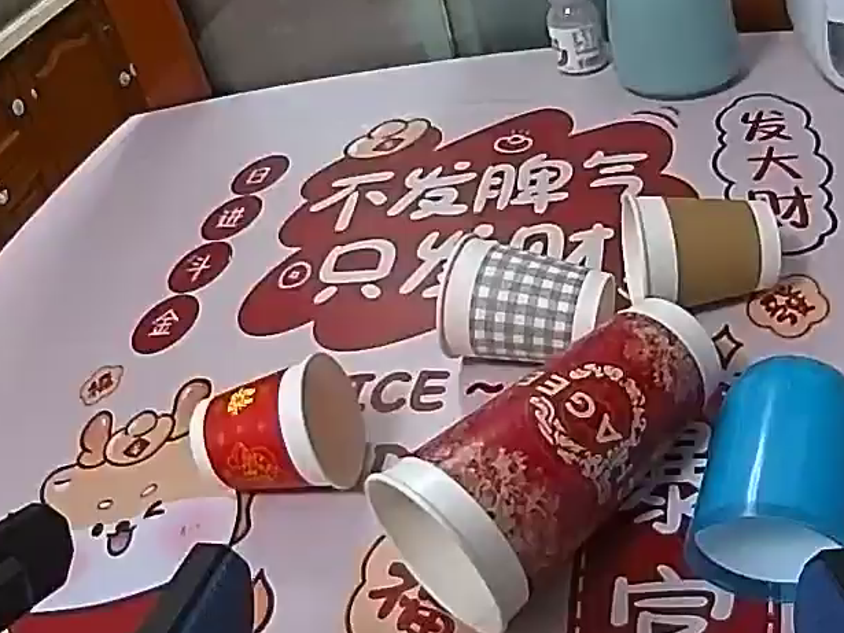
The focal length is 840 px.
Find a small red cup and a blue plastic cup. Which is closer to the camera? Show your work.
Small red cup: at (291, 430), depth ≈ 40.8 cm
Blue plastic cup: at (778, 492), depth ≈ 32.7 cm
Depths: 32.7 < 40.8
Closer: blue plastic cup
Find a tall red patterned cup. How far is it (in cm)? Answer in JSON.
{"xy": [497, 504], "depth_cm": 33.0}
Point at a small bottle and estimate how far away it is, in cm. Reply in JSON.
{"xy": [572, 21], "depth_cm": 73.7}
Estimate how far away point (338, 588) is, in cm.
40.3
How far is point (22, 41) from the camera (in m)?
1.59
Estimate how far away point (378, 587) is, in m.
0.40
